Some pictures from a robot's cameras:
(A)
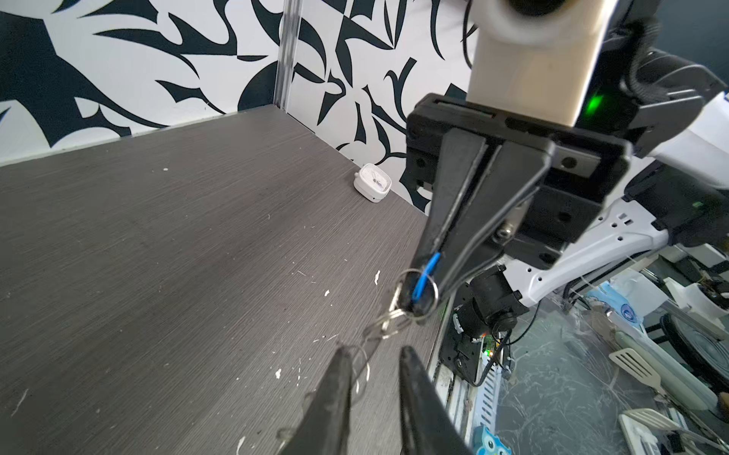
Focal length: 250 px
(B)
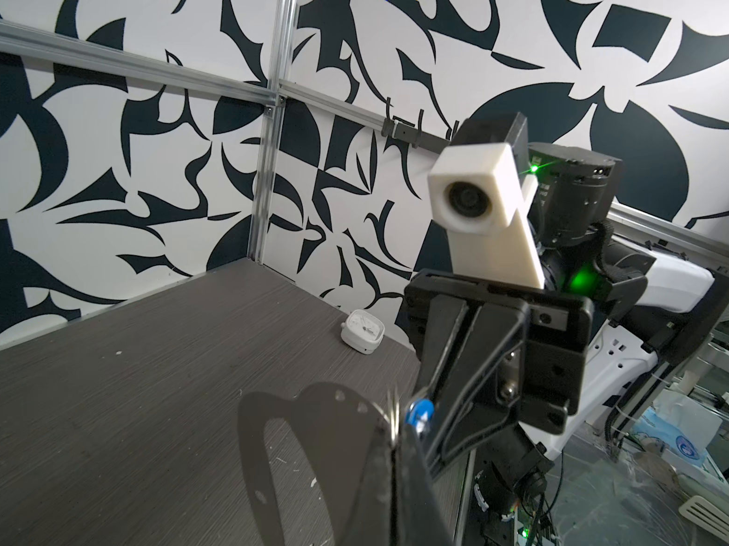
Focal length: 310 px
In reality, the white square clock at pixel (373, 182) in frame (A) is 9 cm wide.
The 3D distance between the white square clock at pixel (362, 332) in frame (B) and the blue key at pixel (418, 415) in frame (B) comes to 60 cm.
